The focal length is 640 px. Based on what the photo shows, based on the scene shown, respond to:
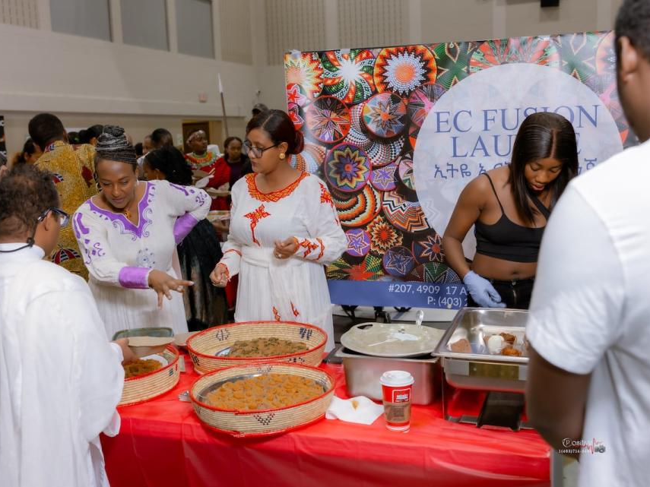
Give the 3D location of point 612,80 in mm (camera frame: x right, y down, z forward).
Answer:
(1336, -760, 2994)

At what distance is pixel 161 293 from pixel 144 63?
289 inches

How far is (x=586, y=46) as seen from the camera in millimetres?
3022

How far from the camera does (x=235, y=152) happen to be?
19.6 ft

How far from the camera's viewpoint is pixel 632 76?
721 millimetres

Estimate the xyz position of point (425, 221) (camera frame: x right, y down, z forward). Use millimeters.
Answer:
(529, -116, 3384)

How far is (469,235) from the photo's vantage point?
3138mm

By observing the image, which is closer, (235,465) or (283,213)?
(235,465)

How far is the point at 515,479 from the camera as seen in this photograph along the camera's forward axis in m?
1.34

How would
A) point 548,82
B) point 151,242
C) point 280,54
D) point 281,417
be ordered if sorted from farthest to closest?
1. point 280,54
2. point 548,82
3. point 151,242
4. point 281,417

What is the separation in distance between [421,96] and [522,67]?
499 millimetres

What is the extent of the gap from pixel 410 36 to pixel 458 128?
7.21 metres

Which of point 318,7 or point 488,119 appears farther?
point 318,7

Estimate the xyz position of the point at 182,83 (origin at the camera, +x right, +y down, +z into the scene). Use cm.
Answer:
(-209, -233, 934)

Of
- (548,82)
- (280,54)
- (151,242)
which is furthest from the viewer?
(280,54)

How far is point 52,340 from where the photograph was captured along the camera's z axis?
1.30 meters

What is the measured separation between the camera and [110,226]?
223 cm

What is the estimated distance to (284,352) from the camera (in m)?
1.86

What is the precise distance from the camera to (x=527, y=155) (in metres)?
2.21

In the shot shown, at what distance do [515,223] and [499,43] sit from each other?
121cm

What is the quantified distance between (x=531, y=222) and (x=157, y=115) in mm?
7467

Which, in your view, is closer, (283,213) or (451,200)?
(283,213)

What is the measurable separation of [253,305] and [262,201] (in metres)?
0.41
